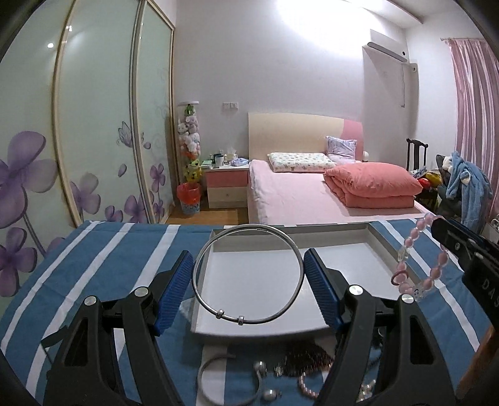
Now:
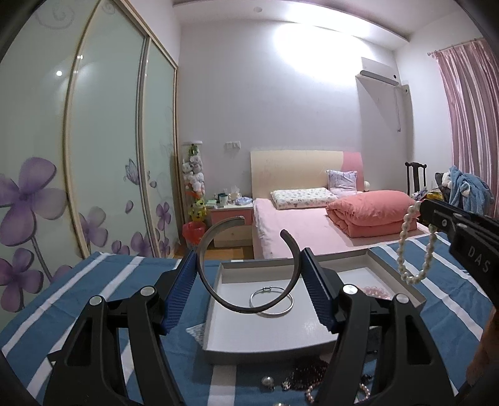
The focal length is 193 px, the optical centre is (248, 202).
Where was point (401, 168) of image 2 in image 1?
[402, 143]
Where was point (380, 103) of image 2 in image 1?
[386, 76]
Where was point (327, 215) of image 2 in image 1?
[324, 182]
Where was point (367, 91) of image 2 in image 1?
[373, 63]
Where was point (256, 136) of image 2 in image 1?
[255, 97]
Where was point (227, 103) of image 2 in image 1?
[225, 64]
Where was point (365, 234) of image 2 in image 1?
[362, 204]
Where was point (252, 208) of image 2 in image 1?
[248, 169]
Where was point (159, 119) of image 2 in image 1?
[154, 80]
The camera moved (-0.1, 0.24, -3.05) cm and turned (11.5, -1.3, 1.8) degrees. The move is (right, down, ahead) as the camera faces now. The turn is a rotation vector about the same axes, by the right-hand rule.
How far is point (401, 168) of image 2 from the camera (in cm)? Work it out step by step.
In image 1: (402, 143)
Lens distortion: too large to triangulate
Depth ≈ 230.6 cm
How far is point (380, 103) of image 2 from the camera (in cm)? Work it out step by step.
In image 1: (386, 76)
Lens distortion: too large to triangulate
Depth ≈ 210.1 cm
